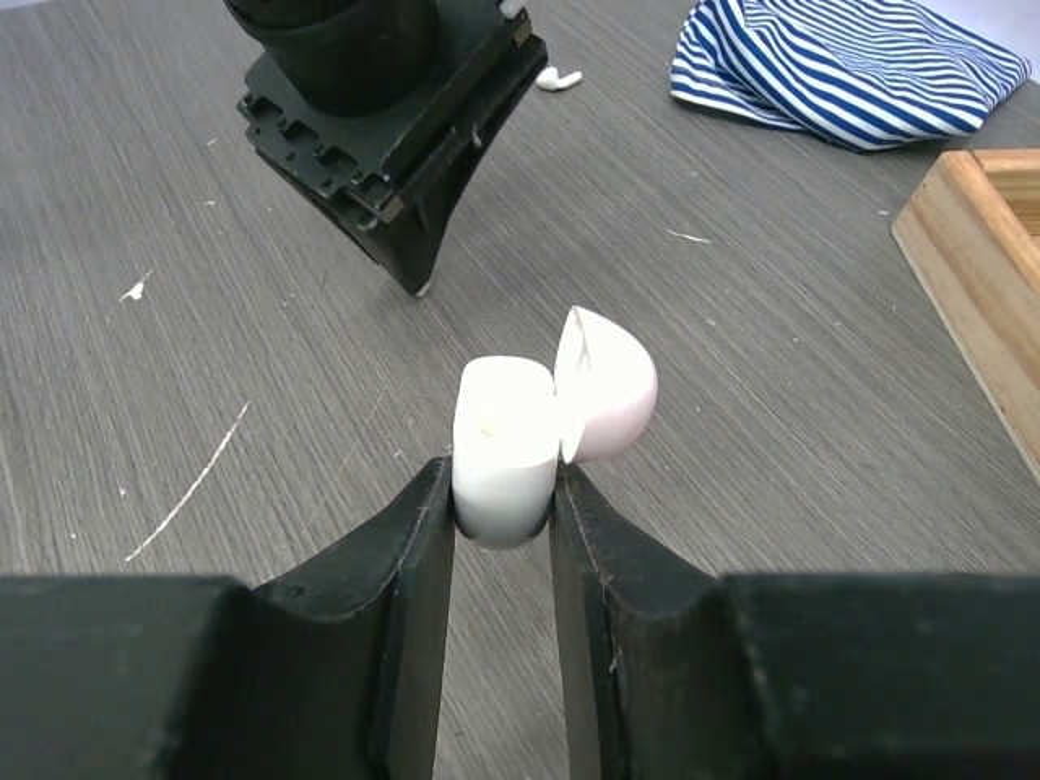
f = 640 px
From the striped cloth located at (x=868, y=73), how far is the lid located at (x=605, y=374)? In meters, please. 0.392 meters
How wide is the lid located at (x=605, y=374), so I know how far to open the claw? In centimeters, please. 2.0 centimeters
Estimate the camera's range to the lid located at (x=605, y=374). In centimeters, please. 11.9 centimeters
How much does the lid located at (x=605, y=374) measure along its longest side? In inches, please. 1.1 inches
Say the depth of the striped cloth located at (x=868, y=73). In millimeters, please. 391 millimeters
